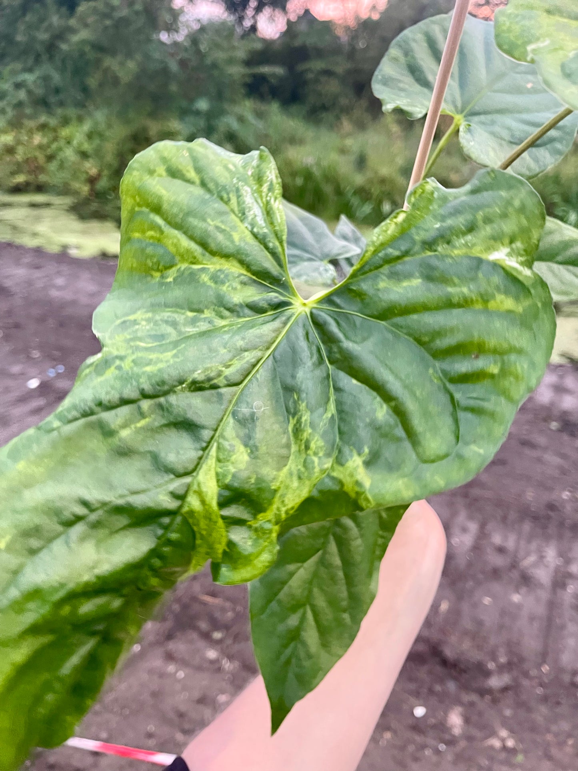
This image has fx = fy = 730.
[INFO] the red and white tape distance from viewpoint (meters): 1.34
